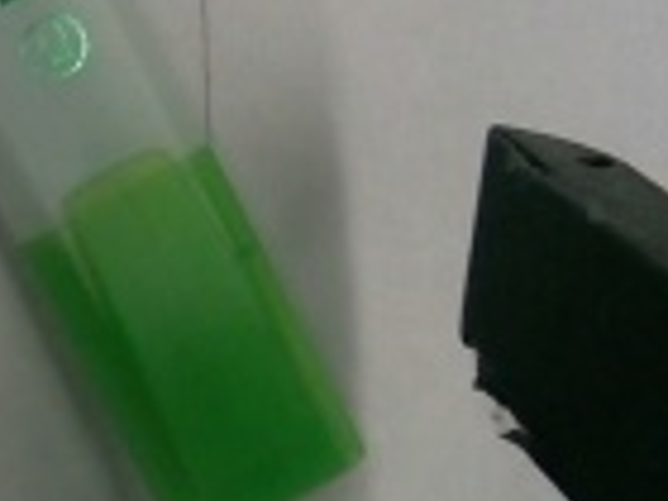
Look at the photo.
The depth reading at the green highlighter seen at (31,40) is 0.105 m.
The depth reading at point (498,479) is 0.144 m.
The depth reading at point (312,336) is 0.134 m.
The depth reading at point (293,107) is 0.132 m.
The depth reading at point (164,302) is 0.111 m.
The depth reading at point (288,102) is 0.131 m.
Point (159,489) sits 0.117 m from the camera.
